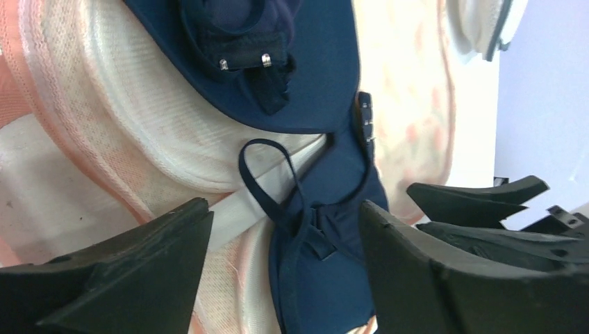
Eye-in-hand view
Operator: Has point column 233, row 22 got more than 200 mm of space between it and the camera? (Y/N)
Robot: N
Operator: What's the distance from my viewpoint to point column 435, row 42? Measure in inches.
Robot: 12.7 in
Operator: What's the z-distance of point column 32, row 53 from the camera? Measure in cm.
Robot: 11.5 cm
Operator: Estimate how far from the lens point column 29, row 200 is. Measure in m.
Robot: 0.121 m
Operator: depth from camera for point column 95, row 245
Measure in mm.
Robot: 88 mm
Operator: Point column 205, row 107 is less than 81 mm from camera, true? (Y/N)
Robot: N
